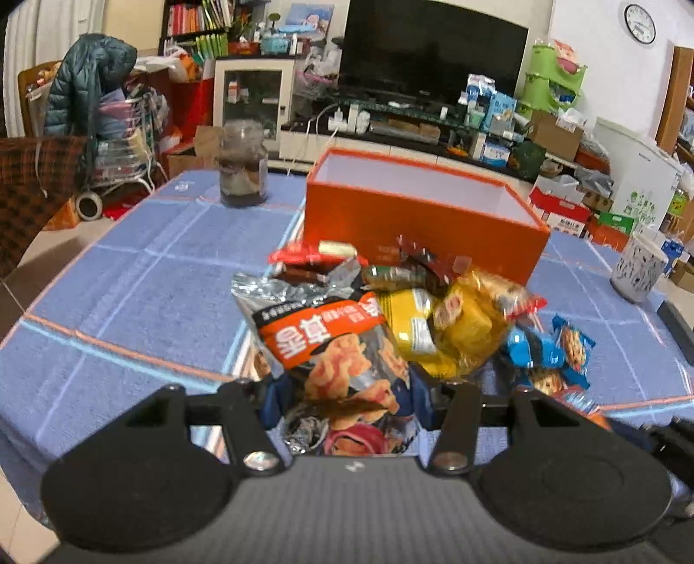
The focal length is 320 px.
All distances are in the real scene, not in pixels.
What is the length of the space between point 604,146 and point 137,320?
2381 millimetres

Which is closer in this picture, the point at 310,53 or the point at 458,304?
the point at 458,304

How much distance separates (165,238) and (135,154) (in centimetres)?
109.4

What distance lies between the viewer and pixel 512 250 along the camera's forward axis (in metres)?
0.346

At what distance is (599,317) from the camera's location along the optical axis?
0.391 meters

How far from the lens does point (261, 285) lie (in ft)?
0.495

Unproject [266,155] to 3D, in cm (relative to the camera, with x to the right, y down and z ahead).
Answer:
(-14.5, -21.0, 46.6)

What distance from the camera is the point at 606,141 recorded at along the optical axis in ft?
4.788

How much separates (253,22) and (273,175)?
5.763ft

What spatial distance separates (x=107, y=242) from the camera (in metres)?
0.363

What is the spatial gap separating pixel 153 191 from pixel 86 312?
4.068ft

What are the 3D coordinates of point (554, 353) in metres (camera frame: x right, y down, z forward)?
(0.172, 0.057, 0.243)

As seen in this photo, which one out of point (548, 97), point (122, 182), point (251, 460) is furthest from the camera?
point (548, 97)

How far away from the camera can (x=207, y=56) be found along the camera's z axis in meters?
1.430

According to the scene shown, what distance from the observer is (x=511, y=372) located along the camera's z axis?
0.266m

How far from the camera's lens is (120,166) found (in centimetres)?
106.0

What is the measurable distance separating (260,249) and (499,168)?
149.3 cm

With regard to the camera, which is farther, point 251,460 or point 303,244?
point 303,244

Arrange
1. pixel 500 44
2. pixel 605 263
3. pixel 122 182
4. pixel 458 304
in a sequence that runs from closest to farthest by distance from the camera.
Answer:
pixel 458 304
pixel 605 263
pixel 122 182
pixel 500 44

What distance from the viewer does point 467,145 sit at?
1550 millimetres

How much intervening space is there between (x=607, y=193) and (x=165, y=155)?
2.413 meters

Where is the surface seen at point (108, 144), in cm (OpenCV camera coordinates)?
(-106.2, -61.0, 96.1)

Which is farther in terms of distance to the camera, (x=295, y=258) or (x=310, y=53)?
(x=310, y=53)
